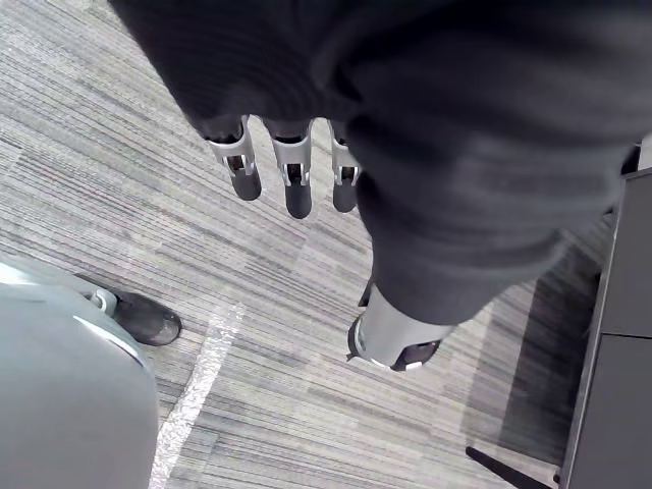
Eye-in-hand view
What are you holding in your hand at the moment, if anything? Nothing that can be seen.
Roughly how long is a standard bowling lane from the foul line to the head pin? About 18 metres (60 feet).
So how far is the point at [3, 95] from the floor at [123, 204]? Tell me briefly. About 23.1 centimetres, straight-line.
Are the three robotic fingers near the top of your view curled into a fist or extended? They look extended rather than curled into a fist.
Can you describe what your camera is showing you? I'm looking down at a floor with a streaky grey pattern and a pale stripe across part of it. Dark-sleeved robotic parts with grey and black fingers reach in from the top, and a smooth pale rounded surface fills the lower left. Along the right side there is a grey piece that looks like furniture, casting a shadow on the floor.
